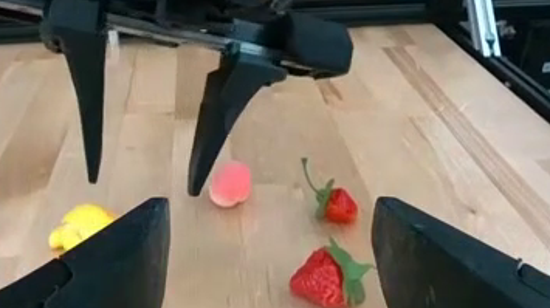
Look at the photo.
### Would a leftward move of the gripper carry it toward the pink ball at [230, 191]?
Yes

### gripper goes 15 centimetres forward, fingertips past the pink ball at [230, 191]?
No

